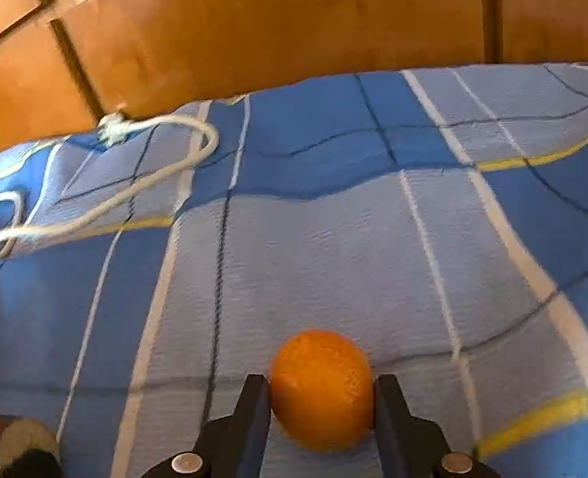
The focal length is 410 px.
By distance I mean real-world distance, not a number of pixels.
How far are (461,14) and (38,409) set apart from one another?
41.7 cm

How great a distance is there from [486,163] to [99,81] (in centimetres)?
34.4

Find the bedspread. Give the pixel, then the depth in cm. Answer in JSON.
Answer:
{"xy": [527, 279], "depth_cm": 14.5}

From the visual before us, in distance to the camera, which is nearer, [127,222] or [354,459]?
[354,459]

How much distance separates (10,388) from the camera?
0.167m

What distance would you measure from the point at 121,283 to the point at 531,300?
0.196 m

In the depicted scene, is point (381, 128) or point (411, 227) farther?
point (381, 128)

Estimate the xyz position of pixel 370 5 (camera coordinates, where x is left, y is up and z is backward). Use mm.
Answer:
(-61, 202, -302)

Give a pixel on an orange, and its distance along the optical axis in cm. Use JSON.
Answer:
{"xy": [321, 389], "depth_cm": 10.6}

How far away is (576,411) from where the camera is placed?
0.097 meters

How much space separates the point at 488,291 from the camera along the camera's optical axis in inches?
5.76

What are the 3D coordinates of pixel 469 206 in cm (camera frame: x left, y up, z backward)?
(-8.4, 1.7, -18.3)

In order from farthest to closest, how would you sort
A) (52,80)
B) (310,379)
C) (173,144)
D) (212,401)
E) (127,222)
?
(52,80) > (173,144) > (127,222) > (212,401) > (310,379)

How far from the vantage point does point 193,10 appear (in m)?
0.304

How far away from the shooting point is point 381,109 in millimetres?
265

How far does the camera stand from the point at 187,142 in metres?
0.283

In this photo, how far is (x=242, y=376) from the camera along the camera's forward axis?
0.147 metres

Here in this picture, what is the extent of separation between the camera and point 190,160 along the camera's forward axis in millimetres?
259

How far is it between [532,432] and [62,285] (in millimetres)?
240
